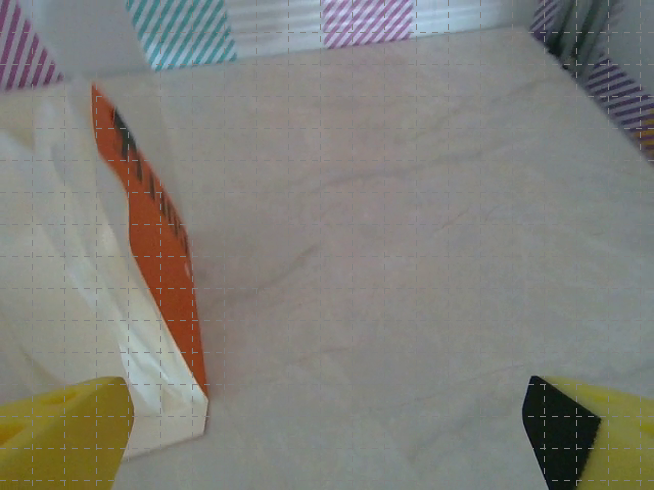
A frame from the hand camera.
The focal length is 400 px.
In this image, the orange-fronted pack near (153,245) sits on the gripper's left.
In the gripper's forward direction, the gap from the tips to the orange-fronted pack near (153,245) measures 9.7 centimetres.
